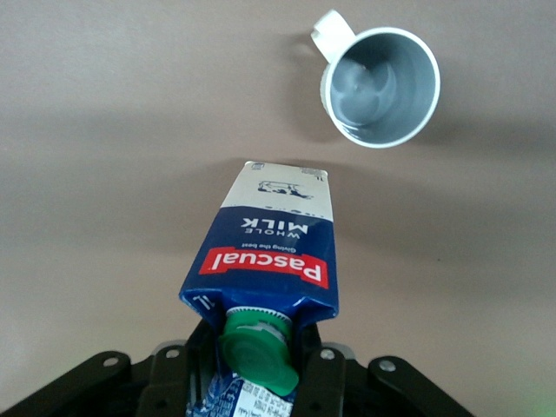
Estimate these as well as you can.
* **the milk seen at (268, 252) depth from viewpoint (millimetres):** 161
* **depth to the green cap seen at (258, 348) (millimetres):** 129
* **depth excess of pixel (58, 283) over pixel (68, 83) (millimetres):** 91
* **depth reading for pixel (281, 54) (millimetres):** 322
